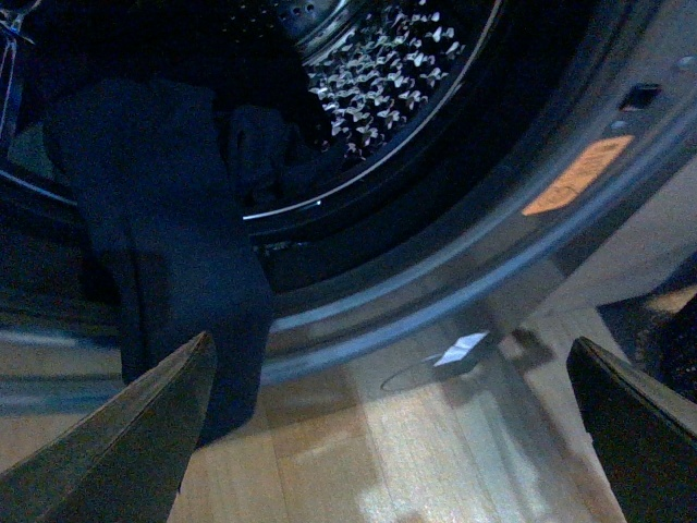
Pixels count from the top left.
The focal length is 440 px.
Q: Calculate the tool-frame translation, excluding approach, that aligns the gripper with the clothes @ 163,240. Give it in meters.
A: left: 0.123 m; down: 0.051 m
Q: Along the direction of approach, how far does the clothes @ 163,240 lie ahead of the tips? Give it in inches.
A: 6.3 in
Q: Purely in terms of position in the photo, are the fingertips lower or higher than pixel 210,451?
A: higher
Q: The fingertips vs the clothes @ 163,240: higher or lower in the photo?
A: lower
